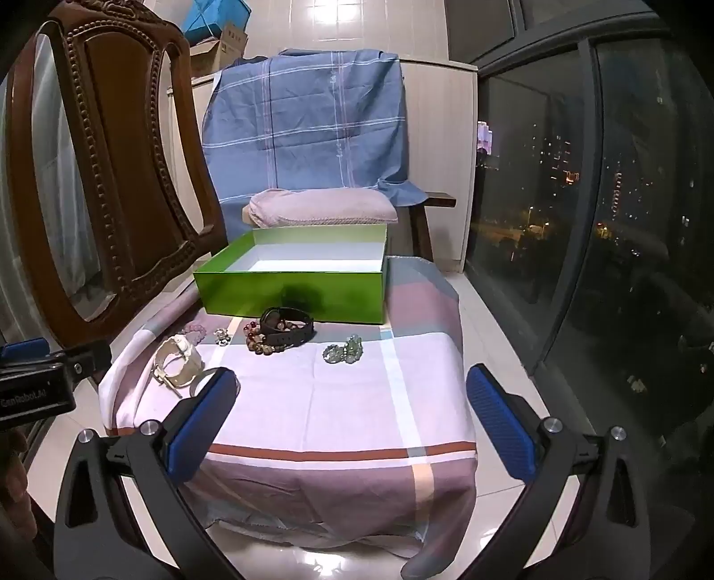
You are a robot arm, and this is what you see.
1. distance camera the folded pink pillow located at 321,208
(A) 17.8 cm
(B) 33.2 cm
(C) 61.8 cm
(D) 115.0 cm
(C)
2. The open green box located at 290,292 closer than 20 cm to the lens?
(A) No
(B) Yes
(A)
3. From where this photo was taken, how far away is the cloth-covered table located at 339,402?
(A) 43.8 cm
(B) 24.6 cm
(B)
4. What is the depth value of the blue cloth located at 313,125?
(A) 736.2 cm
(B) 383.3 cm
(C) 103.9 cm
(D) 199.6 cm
(C)
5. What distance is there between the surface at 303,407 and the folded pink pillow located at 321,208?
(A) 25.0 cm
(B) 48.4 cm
(B)
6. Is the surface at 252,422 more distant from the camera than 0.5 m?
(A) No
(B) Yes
(A)
